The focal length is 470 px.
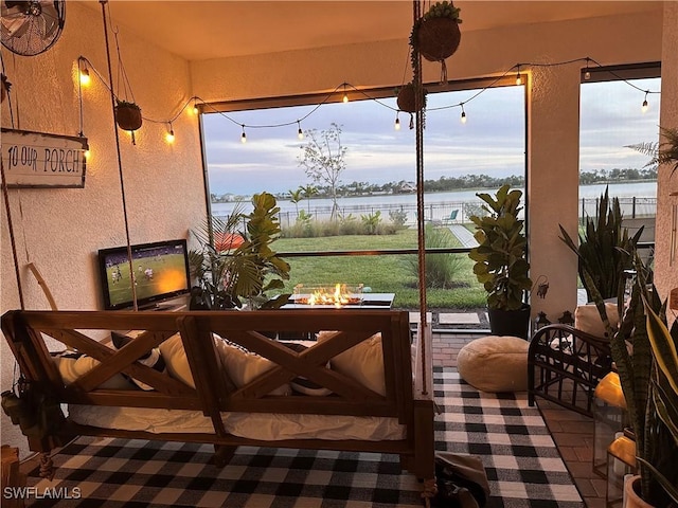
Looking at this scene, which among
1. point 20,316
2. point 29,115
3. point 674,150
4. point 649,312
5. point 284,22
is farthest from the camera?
point 284,22

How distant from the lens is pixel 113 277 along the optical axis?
3969 millimetres

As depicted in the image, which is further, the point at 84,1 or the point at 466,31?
the point at 466,31

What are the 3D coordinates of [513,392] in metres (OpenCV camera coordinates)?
(1.31, 1.04, 3.51)

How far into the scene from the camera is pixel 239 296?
5145 mm

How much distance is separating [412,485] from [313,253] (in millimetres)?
3434

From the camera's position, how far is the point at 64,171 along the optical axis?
11.4 ft

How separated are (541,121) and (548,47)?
71cm

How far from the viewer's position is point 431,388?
7.27ft

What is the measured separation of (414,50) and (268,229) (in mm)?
3086

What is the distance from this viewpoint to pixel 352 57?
500cm

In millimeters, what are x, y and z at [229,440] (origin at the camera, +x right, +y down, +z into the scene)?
(-548, 934, 2326)

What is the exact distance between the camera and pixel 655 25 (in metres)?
4.39

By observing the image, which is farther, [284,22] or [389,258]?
[389,258]

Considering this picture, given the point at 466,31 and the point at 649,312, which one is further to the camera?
the point at 466,31

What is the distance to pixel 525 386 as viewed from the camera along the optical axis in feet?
11.4

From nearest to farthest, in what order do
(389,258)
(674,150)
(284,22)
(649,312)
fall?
1. (649,312)
2. (674,150)
3. (284,22)
4. (389,258)

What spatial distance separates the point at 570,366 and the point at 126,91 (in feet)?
14.4

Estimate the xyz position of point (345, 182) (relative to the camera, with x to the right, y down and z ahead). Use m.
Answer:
(0.08, -0.85, 5.53)

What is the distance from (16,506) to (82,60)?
10.4 ft

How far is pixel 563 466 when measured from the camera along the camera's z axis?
8.45 ft

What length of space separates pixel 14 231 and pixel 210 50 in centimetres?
292

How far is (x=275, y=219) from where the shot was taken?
5.30m
